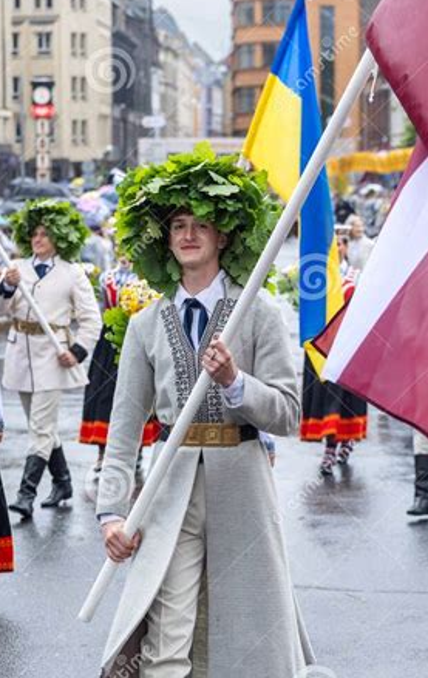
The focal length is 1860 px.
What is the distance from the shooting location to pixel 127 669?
5.97 m

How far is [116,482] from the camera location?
602cm

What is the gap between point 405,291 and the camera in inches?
212

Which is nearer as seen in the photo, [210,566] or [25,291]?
[210,566]

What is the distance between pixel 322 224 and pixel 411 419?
4.30 metres

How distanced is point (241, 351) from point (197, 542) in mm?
645

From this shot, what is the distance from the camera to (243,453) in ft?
19.9

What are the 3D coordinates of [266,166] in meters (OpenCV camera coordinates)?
(0.29, -0.95, 10.30)

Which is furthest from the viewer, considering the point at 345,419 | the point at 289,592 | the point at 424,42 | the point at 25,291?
the point at 345,419

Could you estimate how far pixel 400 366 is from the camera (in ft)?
17.5

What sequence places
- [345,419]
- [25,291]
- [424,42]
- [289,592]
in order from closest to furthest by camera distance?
[424,42], [289,592], [25,291], [345,419]

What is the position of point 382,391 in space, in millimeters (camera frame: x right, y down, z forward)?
(484, 151, 5342)

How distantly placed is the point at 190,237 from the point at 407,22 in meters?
1.17

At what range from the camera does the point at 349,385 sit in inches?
212

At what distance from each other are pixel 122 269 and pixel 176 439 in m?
8.29

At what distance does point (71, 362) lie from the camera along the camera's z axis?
12587 mm

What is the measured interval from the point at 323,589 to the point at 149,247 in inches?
161

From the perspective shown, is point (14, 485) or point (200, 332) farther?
point (14, 485)

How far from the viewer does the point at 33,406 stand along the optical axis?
12.6 m

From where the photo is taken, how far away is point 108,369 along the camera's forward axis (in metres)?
14.3

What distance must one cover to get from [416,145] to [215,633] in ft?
5.66

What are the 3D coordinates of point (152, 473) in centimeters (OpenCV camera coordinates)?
(-19, 42, 583)
